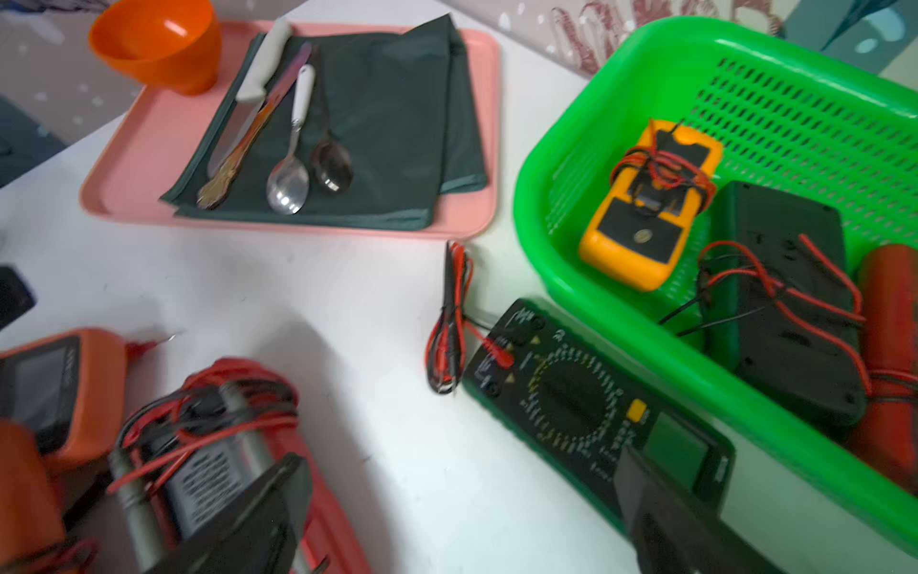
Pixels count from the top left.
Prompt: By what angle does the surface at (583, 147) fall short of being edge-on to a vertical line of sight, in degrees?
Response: 12

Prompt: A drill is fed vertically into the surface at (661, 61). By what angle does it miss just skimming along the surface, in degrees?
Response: 17

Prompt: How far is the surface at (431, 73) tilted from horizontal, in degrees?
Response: 8

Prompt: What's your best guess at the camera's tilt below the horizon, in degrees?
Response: 67

